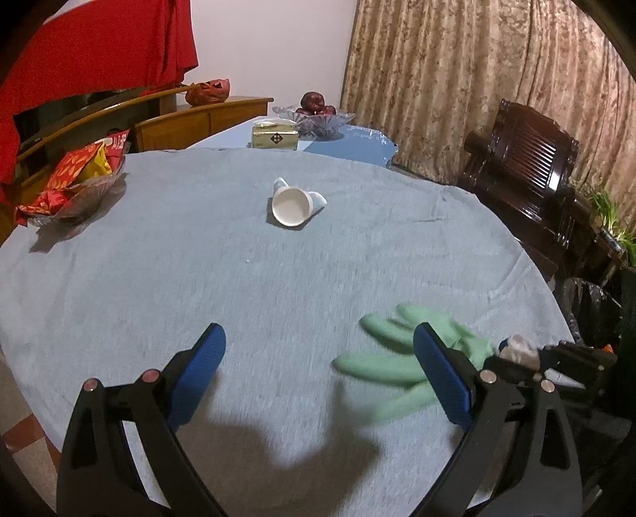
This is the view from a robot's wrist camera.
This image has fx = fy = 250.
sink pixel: sink not visible
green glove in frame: YES
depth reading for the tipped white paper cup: 12.0 inches
